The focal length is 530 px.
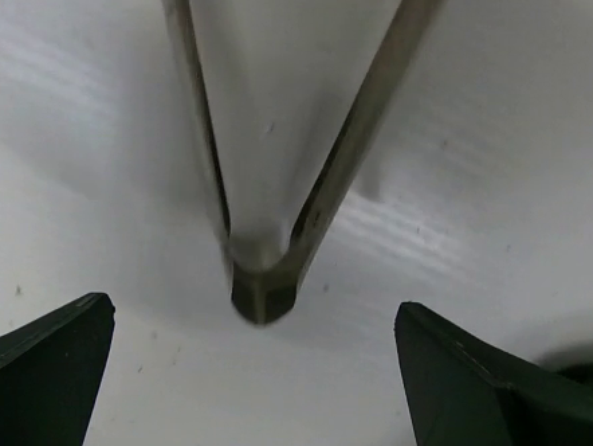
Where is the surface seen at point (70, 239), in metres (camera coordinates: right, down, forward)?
(-0.074, 0.005, 0.169)

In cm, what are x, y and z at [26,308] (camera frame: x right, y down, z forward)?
(-9.9, 3.1, 18.7)

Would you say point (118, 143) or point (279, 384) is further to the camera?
point (279, 384)

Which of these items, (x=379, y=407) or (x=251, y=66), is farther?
(x=379, y=407)

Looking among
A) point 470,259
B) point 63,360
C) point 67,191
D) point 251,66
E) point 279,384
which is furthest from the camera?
point 279,384

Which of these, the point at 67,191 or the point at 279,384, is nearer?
the point at 67,191

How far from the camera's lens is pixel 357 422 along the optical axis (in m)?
0.235

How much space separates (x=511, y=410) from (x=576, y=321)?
14.3cm

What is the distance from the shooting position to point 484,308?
0.195 metres

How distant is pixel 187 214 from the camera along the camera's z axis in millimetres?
165

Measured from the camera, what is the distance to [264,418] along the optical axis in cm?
23.2

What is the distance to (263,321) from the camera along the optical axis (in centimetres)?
17.6

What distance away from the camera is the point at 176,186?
0.522 feet

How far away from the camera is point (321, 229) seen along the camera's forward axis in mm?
168

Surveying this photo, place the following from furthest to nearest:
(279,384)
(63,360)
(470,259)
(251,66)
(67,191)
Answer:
(279,384) → (470,259) → (67,191) → (251,66) → (63,360)

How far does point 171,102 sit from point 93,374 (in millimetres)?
76

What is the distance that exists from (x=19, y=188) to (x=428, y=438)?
135 mm

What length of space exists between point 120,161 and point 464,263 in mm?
117

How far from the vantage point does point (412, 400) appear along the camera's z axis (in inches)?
5.19

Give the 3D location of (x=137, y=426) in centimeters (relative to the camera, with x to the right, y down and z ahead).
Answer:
(-7.3, 9.3, 23.3)

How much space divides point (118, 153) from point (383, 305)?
105 mm

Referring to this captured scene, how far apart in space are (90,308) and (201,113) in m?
0.060

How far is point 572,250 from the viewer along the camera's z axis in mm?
180
